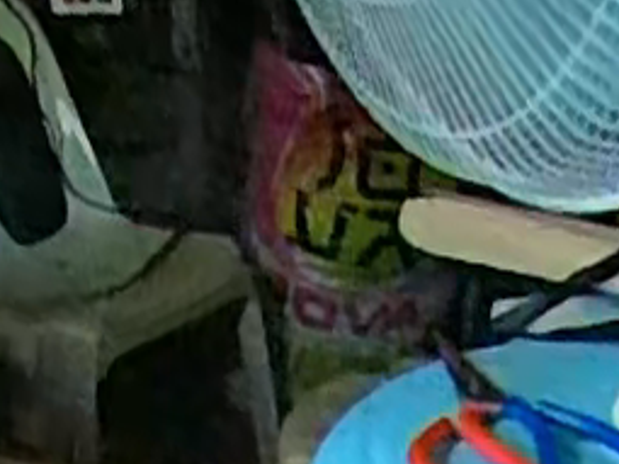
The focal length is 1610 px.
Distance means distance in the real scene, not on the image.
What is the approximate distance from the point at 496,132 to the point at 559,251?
281mm

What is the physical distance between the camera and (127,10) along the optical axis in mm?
2387

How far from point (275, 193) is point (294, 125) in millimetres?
94

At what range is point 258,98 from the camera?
2189mm

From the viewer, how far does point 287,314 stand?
7.226 feet

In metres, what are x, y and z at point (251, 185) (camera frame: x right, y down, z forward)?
(-0.076, -0.060, 2.104)

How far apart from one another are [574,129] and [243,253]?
1678mm

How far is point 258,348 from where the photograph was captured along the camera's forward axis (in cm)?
203.2

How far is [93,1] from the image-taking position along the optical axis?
241.5 centimetres

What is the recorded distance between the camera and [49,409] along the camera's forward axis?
6.621 feet

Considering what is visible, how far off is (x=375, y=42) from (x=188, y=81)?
1.69 m

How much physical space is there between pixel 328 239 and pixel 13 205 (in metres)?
0.54

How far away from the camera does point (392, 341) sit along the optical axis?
7.472ft

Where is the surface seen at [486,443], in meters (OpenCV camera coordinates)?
(0.080, 0.095, 0.733)

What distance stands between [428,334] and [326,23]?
160.7 centimetres

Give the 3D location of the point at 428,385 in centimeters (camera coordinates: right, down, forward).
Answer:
(5.9, 7.6, 80.6)

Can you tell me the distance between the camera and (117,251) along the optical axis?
245.6 centimetres

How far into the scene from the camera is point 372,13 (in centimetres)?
62.9

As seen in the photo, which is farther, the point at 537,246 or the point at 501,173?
the point at 537,246
